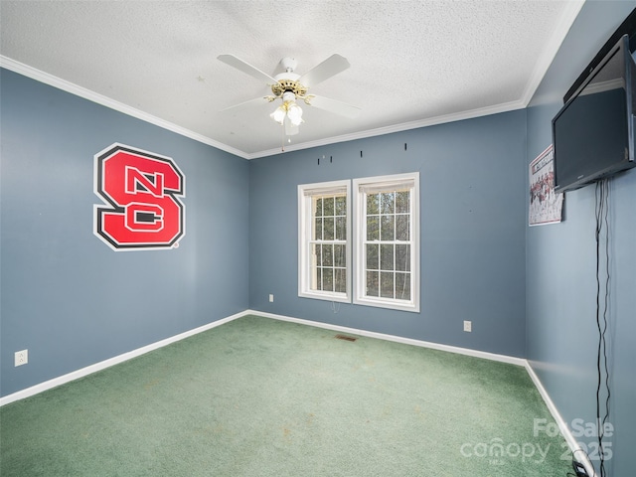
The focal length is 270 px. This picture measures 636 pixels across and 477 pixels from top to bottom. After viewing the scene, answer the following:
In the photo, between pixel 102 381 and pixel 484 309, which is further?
pixel 484 309

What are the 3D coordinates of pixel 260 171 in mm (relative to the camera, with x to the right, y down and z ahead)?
(-975, -1144, 4652)

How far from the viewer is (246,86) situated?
2.57 m

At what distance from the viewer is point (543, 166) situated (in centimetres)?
233

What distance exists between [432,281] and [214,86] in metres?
3.18

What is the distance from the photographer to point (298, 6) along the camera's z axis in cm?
168

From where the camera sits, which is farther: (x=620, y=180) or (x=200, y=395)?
(x=200, y=395)

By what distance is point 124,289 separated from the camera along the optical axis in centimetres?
302

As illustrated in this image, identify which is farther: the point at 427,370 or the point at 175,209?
the point at 175,209

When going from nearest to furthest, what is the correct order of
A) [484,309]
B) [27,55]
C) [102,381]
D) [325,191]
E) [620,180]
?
[620,180], [27,55], [102,381], [484,309], [325,191]

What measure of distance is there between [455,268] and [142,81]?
12.3 feet

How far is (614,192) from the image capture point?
1.29m

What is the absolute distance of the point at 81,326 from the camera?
2.66 metres

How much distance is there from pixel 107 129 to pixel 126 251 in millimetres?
1301

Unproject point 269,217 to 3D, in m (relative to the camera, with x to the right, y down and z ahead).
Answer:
(-0.80, -0.36, 4.55)

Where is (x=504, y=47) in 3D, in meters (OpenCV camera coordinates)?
(1.41, -1.45, 2.06)

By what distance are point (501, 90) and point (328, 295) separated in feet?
10.4

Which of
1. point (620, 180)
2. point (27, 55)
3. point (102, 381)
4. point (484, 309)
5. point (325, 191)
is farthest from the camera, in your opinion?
point (325, 191)

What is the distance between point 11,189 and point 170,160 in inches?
60.2

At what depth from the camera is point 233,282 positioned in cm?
444

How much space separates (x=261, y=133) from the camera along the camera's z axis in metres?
3.78

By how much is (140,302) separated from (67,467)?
1.79m

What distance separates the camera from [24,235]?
229 centimetres
